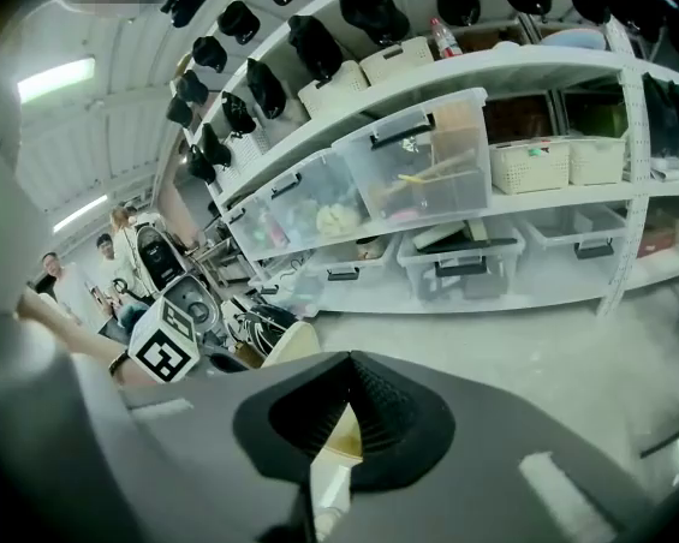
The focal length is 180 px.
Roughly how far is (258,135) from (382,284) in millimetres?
993

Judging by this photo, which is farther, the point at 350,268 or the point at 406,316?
the point at 406,316

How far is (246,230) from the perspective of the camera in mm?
942

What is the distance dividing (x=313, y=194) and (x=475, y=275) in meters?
0.649

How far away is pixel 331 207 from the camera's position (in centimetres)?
63.1

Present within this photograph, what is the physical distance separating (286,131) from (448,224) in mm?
766

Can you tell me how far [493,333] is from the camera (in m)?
0.631

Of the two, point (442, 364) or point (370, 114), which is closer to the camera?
point (370, 114)

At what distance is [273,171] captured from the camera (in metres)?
0.774

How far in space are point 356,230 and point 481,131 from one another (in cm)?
49.5

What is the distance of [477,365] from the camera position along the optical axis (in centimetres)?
58.3

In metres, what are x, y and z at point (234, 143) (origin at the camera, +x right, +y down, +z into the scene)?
(-0.515, -0.609, 0.703)

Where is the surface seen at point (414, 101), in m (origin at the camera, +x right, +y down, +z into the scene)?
(0.229, -0.540, 0.414)

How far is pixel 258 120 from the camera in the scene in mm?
617

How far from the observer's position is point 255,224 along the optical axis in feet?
2.877

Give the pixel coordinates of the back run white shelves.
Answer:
(541, 200)

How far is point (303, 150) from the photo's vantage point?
0.649 meters

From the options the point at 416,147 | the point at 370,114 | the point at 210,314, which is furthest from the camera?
the point at 210,314
